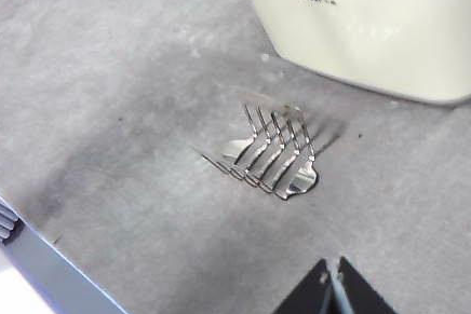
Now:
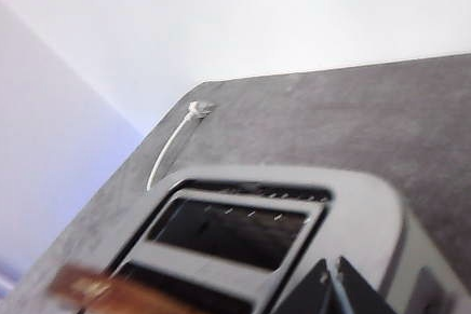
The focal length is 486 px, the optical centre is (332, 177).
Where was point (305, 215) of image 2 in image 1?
out of view
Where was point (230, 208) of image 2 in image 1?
out of view
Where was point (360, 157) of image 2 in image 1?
out of view
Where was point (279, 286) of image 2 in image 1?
out of view
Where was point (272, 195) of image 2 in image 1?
out of view
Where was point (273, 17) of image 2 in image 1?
out of view
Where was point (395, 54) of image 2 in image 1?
out of view
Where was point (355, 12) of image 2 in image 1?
out of view
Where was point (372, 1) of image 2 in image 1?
out of view
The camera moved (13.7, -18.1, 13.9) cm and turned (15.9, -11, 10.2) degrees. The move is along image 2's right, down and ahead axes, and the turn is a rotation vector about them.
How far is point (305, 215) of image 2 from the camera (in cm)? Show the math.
Match in image 1: out of view, so can't triangulate
Depth by eye: about 25.6 cm
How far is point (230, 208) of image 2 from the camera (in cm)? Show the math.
Match in image 1: out of view, so can't triangulate
Depth by eye: about 30.5 cm
